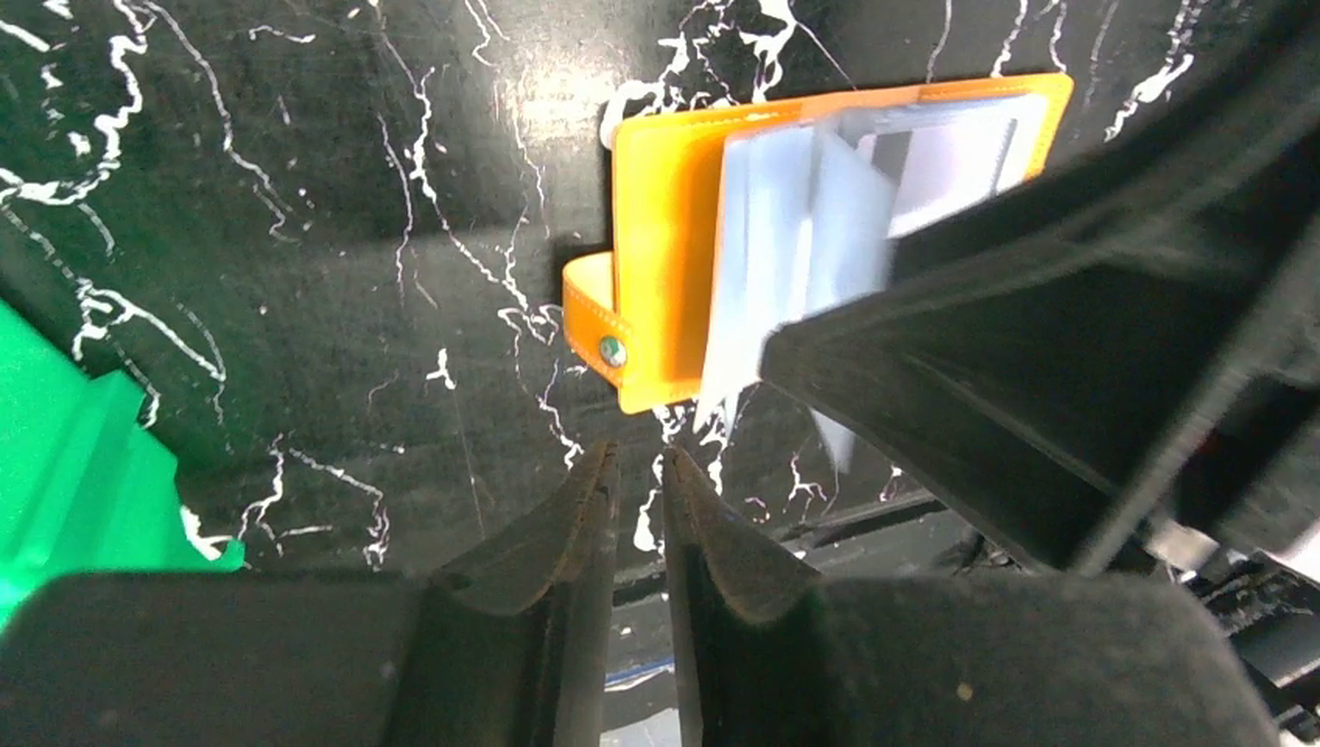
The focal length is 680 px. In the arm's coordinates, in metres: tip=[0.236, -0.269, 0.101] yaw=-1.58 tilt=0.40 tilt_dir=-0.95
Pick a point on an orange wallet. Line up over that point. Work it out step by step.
Orange wallet: pixel (634, 287)
Where the gripper would land: (564, 307)
Gap right in the picture ≈ 0.025 m
Gap up in the picture ≈ -0.002 m
Picture right, in the arm's axes = (cos(yaw), sin(yaw)) = (cos(-1.58), sin(-1.58)) = (-0.009, -1.000)
Picture up, in the arm's axes = (-sin(yaw), cos(yaw)) = (1.000, -0.009)
Move = gap right * picture right + gap up * picture up = 0.025 * (-0.009, -1.000) + (-0.002) * (1.000, -0.009) = (-0.002, -0.025) m
New position = tip + move = (0.236, -0.269) + (-0.002, -0.025) = (0.234, -0.294) m
Length of the move = sqrt((-0.002)^2 + (-0.025)^2) = 0.025 m
Lined up before the move (within 0.02 m)? 0.025 >= 0.02, so no
